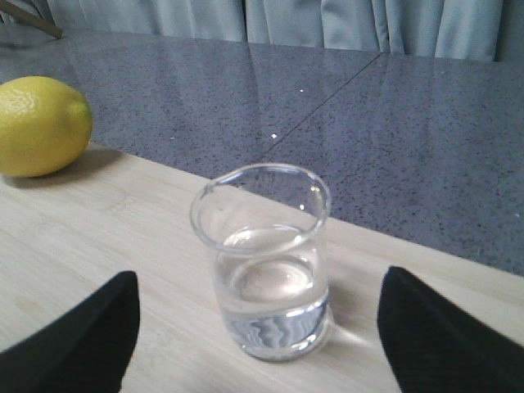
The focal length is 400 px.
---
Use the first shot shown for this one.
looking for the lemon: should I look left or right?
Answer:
Left.
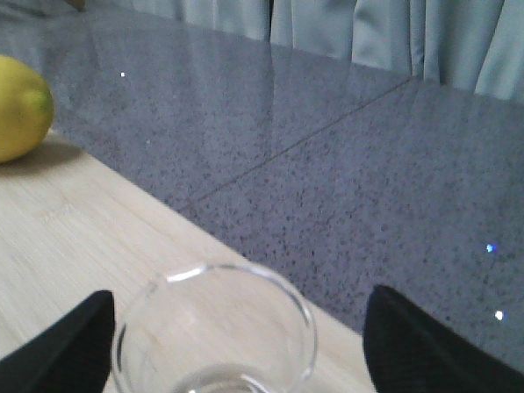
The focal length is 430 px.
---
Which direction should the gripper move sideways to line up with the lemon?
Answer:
Left.
